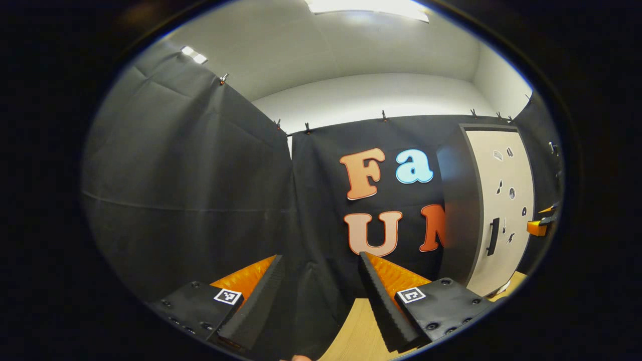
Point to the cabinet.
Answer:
[489,205]

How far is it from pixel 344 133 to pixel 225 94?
2.562ft

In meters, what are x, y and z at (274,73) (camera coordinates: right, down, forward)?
(-0.575, -1.554, 1.520)

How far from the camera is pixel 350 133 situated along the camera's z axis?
3.322 feet

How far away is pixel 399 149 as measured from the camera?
0.866 m

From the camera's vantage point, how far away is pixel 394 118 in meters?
0.924

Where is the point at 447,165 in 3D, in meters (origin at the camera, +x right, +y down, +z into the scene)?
(0.565, -0.087, 0.539)

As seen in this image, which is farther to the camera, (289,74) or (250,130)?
(289,74)

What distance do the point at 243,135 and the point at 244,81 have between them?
173.9cm

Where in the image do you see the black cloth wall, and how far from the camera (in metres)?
(200, 190), 0.369 metres

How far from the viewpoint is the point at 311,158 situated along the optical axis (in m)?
1.078

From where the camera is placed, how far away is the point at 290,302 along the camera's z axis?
1.901ft

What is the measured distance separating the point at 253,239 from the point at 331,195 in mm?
567

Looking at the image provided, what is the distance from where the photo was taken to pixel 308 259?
841mm

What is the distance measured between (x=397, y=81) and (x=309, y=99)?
108.8 centimetres

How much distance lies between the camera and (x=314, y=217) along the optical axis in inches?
37.64

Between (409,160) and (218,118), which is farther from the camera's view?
(409,160)

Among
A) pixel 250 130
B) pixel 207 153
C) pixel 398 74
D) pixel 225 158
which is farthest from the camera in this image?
pixel 398 74

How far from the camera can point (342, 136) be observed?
102.5cm
